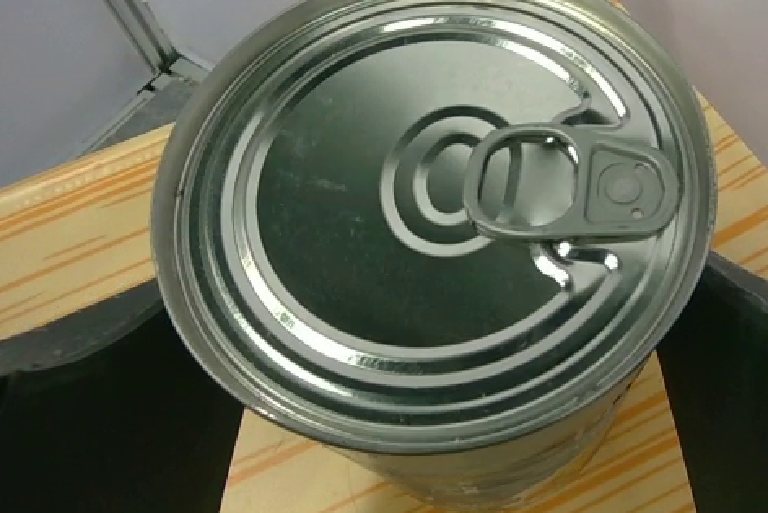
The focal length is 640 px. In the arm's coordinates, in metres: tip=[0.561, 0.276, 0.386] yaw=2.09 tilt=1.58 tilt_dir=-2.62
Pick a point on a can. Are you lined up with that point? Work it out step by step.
Can: at (435, 209)
Going straight down, the gripper lands at: (454, 243)
Error right in the picture ≈ 0.002 m
Error up in the picture ≈ -0.027 m (measured in the arm's xy plane; from this camera angle, the point appears above the landing spot)
Picture right, in the arm's axes = (cos(yaw), sin(yaw)) = (cos(2.09), sin(2.09)) = (-0.496, 0.868)
Picture up, in the arm's axes = (-sin(yaw), cos(yaw)) = (-0.868, -0.496)
Move = error right × picture right + error up × picture up = 0.002 × (-0.496, 0.868) + (-0.027) × (-0.868, -0.496) = (0.022, 0.015) m
Target = tip + move = (0.561, 0.276) + (0.022, 0.015) = (0.583, 0.291) m
Distance to move = √(0.022² + 0.015²) = 0.027 m
Lined up (within 0.02 m)? 0.027 ≥ 0.02, so no
